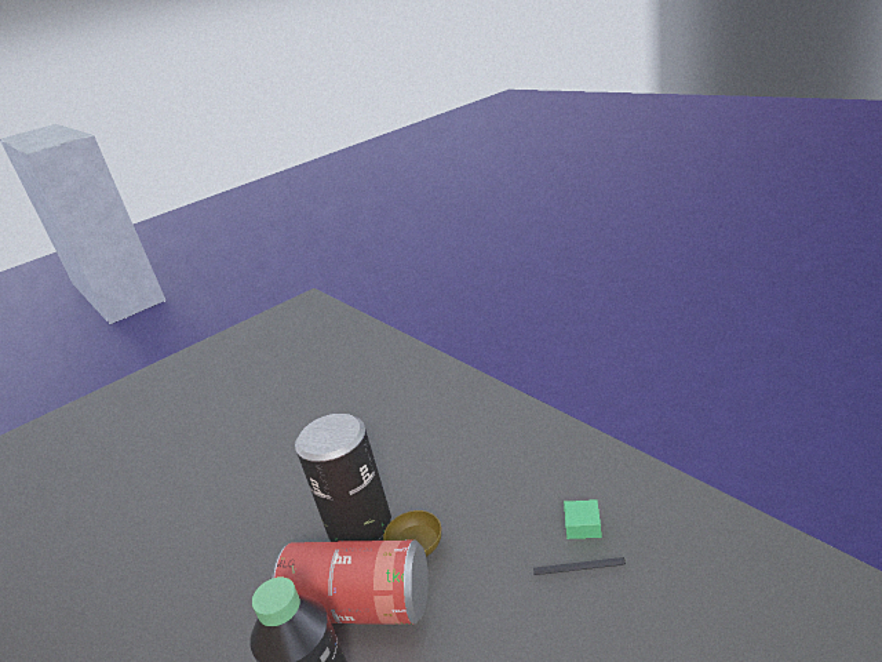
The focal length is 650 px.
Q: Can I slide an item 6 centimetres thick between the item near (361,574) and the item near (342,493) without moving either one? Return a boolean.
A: false
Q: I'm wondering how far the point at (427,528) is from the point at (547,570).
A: 13 centimetres
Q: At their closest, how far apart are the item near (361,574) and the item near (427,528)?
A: 1 centimetre
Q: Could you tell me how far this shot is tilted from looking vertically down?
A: 61 deg
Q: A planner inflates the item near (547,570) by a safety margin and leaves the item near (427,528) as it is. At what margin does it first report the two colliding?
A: 9 centimetres
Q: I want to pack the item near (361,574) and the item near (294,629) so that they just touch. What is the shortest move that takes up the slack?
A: 2 centimetres
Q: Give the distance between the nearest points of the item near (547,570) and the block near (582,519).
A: 3 centimetres
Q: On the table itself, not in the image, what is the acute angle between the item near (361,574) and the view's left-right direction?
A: 8 deg
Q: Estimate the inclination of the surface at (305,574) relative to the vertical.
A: 62 deg
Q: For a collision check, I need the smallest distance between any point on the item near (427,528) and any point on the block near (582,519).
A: 12 centimetres
